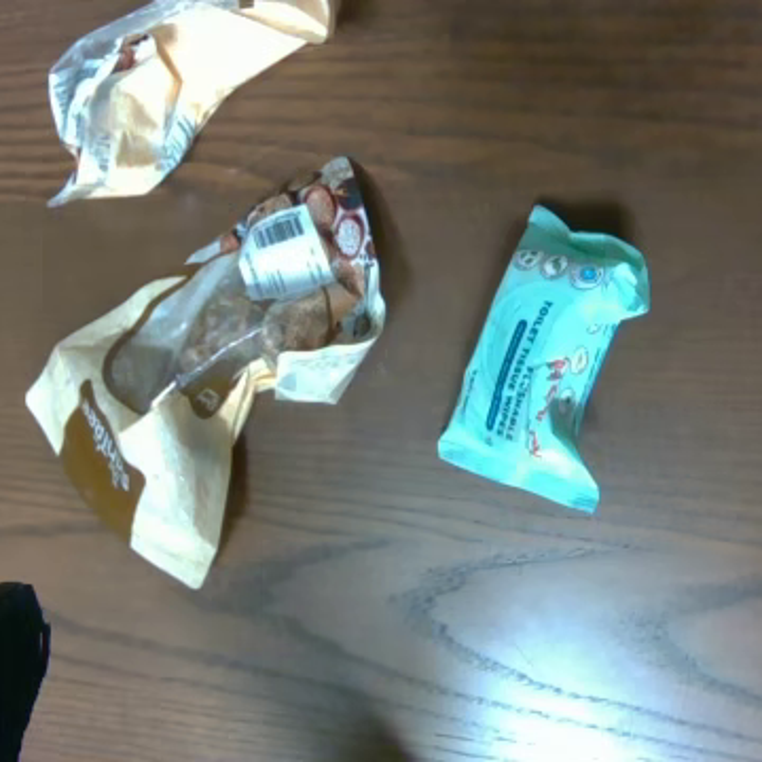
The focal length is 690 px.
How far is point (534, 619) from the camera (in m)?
0.333
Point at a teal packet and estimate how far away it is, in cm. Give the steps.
Location: (572, 288)
Endpoints: (512, 485), (609, 236)
Apparent span = √((609 − 512)² + (485 − 236)²) = 267 px
Physical span ≈ 11.3 cm
Depth = focal length × physical span ÷ apparent span = 690 × 11.3 ÷ 267 = 29.2 cm
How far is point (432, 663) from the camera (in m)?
0.344
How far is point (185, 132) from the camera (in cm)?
35.5
